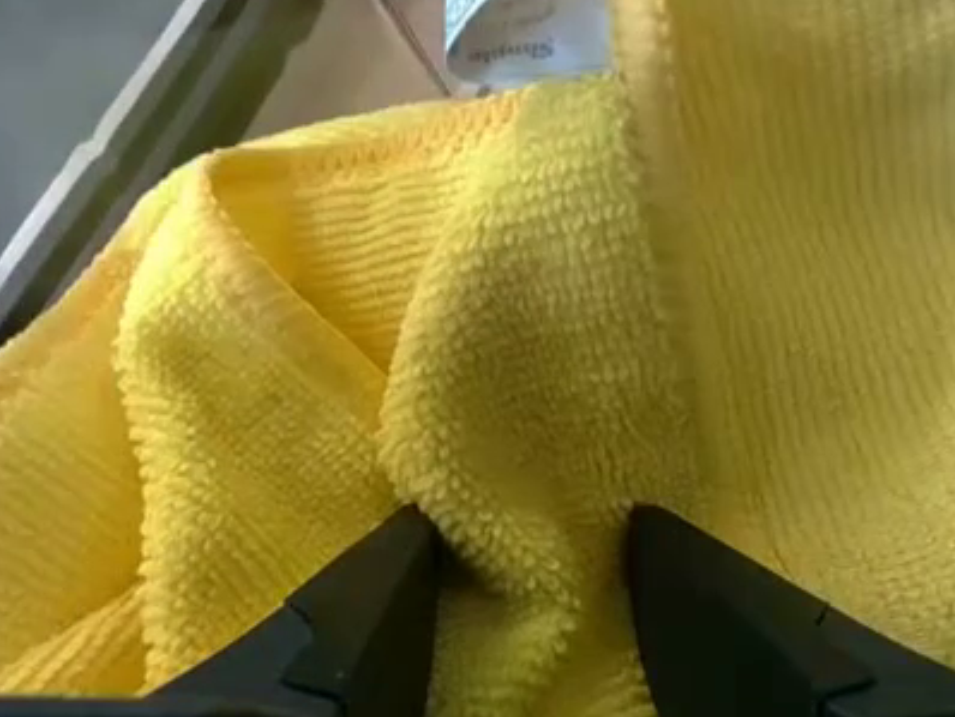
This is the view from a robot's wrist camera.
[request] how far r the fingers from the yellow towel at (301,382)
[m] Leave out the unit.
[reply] 0.040
